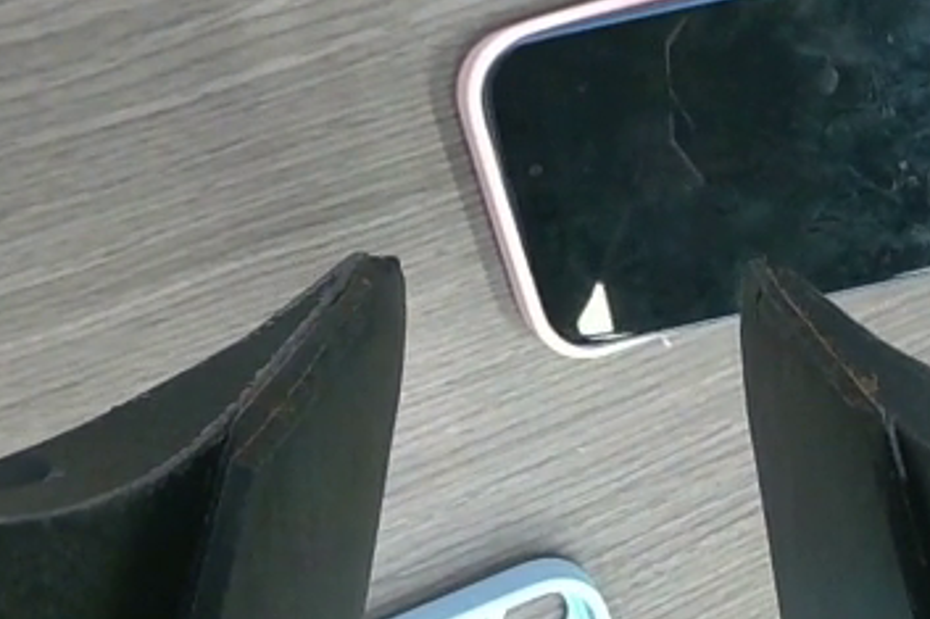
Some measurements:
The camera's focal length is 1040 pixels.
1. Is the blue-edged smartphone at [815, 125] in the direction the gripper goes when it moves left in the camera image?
no
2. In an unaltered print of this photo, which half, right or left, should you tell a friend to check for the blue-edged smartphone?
right
